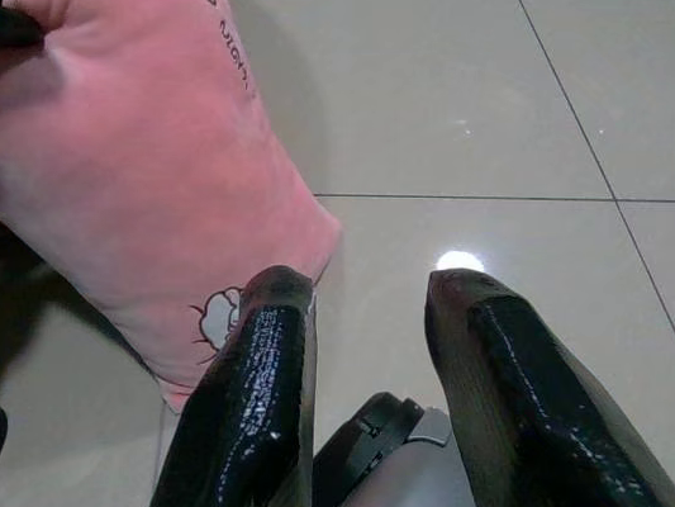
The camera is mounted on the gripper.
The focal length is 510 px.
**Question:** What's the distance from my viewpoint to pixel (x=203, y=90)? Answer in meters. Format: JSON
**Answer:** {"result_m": 0.361}

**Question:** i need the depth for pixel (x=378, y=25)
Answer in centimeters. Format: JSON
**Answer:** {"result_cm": 81.4}

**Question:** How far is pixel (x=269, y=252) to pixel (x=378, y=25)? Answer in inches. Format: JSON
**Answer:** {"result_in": 20.7}

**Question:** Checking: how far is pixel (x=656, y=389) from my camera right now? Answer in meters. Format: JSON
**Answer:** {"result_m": 0.542}

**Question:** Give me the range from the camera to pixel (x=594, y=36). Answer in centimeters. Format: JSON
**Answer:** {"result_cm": 85.4}

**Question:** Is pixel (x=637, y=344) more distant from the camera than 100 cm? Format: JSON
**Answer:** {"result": false}

